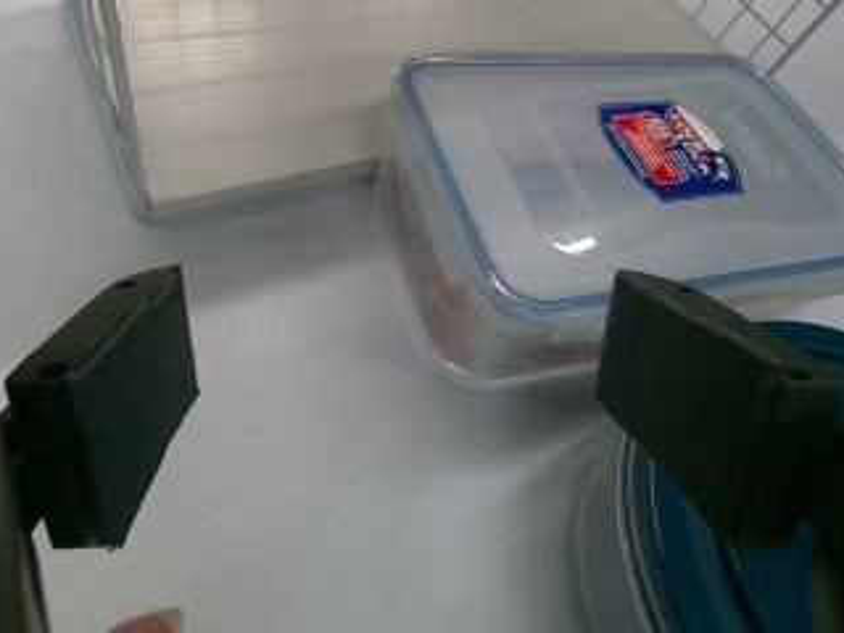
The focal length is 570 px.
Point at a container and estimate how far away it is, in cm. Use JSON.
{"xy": [581, 164], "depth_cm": 20.4}
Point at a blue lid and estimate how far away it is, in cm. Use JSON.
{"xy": [726, 589], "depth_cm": 13.5}
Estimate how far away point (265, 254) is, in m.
0.242
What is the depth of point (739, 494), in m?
0.078
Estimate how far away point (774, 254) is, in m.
0.201
